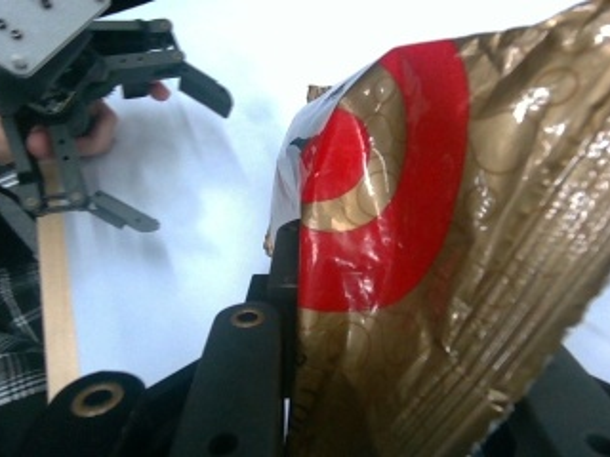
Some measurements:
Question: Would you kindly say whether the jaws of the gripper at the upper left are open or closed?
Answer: They are open.

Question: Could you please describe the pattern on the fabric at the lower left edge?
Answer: A dark and white plaid check.

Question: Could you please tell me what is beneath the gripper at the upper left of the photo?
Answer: A white surface is beneath that gripper.

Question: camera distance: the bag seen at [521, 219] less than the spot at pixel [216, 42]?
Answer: Yes

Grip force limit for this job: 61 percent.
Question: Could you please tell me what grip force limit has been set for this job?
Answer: 61 percent

